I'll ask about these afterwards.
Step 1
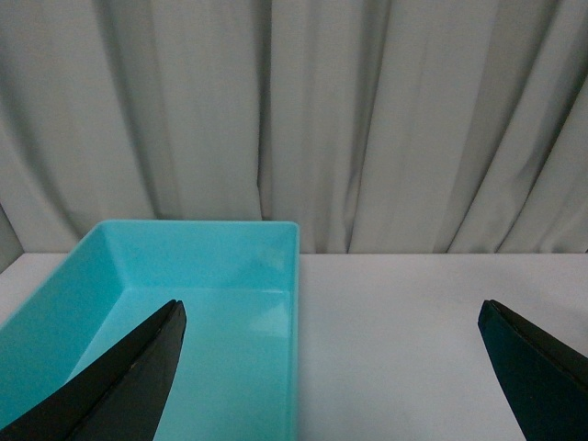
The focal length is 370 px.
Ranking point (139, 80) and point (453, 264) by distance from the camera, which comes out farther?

point (453, 264)

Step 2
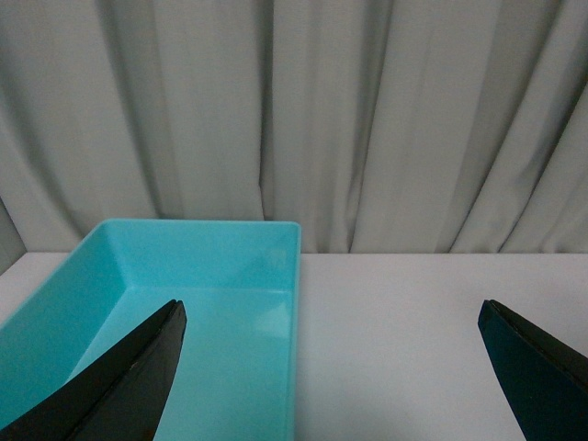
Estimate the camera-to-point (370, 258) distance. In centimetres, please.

around 55 centimetres

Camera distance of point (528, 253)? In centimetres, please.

around 56 centimetres

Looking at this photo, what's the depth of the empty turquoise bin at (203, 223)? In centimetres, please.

around 43 centimetres

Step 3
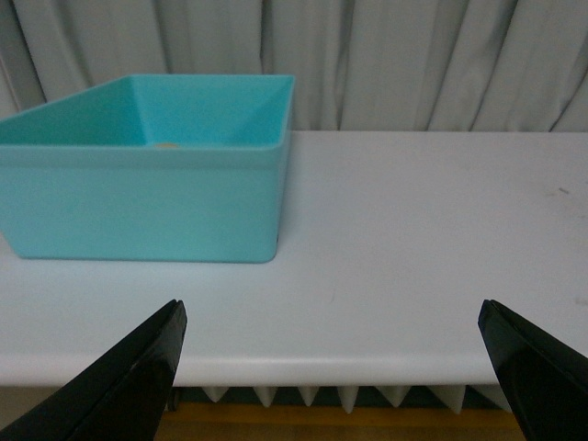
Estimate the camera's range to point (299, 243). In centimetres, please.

around 37 centimetres

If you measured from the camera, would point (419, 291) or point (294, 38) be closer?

point (419, 291)

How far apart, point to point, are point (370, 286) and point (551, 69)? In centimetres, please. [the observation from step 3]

around 51 centimetres

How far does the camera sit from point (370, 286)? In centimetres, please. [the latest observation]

around 32 centimetres

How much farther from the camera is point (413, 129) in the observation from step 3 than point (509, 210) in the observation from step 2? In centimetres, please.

13 centimetres

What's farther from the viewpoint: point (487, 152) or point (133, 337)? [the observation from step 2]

point (487, 152)

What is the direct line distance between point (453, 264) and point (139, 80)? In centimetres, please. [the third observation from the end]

around 48 centimetres

